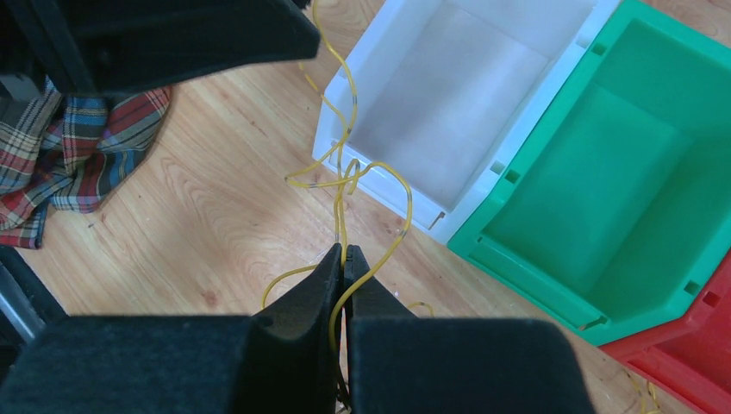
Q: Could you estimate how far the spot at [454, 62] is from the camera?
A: about 11.9 in
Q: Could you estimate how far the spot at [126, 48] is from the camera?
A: about 4.7 in
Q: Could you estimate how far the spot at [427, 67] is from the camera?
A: about 12.0 in
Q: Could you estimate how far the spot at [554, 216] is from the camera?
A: about 11.2 in
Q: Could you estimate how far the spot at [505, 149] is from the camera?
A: about 8.6 in
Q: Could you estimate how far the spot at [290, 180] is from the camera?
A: about 12.5 in
